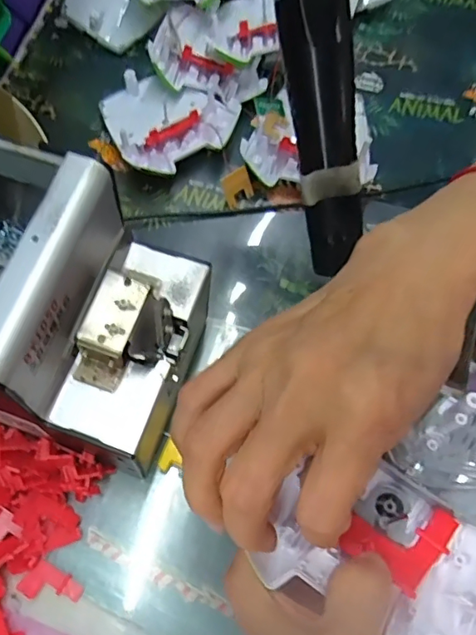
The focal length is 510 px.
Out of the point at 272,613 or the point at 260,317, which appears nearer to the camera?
the point at 272,613

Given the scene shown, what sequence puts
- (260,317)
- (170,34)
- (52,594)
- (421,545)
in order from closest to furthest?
(421,545) → (52,594) → (260,317) → (170,34)

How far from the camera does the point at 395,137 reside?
0.472 m

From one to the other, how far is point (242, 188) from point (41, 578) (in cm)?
32.0

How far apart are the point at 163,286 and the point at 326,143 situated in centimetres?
13.1

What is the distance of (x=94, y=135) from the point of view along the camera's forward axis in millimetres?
445

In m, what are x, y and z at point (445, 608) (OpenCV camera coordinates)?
(0.078, 0.113, 0.202)

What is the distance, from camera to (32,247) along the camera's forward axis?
230mm

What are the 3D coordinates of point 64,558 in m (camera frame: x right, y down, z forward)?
(-0.112, 0.154, 0.299)

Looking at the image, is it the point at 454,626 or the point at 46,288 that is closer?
the point at 454,626

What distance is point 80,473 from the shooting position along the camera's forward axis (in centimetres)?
29.2

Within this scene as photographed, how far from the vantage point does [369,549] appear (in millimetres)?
206

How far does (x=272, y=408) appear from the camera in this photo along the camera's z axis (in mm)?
166

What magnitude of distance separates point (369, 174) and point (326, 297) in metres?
0.247

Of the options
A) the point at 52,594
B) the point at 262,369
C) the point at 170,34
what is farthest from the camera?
the point at 170,34

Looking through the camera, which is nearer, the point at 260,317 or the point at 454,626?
the point at 454,626

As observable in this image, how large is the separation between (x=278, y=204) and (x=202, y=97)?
0.111 m

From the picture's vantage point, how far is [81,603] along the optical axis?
28.8 cm

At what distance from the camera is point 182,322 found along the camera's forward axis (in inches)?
11.66

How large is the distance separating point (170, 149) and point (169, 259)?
0.503ft

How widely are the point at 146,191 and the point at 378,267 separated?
26.6 cm

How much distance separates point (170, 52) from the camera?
1.477ft

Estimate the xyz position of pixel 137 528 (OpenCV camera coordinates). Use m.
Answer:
(-0.067, 0.137, 0.312)
